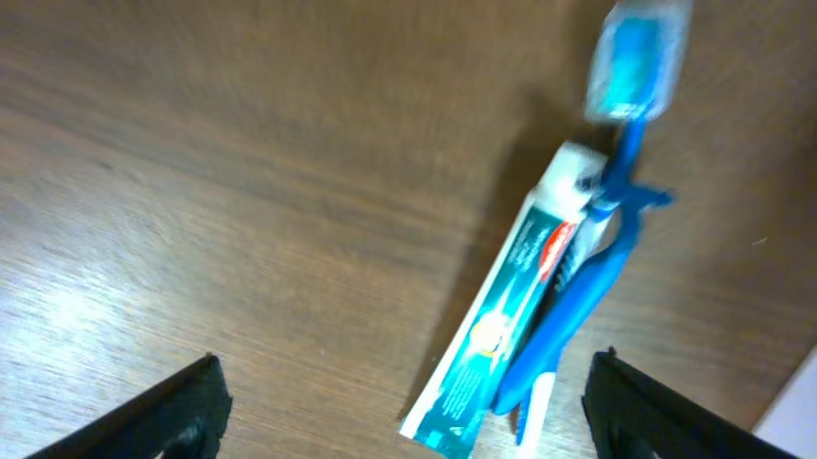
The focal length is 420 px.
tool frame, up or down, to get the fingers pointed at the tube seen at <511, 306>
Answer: Down.
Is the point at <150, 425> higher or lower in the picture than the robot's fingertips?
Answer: Lower.
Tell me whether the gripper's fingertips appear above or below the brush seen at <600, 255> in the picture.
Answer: Below.
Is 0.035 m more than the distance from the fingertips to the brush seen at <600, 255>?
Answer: No.
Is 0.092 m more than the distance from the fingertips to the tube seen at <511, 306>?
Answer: Yes.
